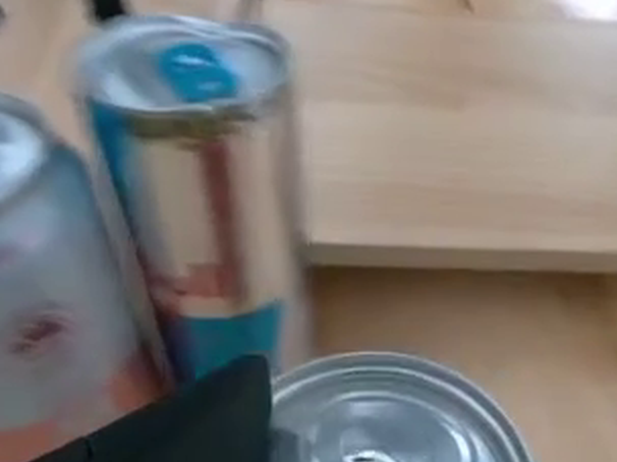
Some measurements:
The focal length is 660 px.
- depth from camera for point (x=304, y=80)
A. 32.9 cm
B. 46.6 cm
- A.
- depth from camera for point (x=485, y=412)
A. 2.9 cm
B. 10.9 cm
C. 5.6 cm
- B.
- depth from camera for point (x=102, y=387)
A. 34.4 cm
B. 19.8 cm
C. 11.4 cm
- B.
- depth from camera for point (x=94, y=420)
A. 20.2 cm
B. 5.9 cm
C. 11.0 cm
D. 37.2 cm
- A.
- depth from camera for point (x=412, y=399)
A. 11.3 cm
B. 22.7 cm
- A.
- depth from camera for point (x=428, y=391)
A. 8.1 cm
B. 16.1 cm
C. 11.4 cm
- C.
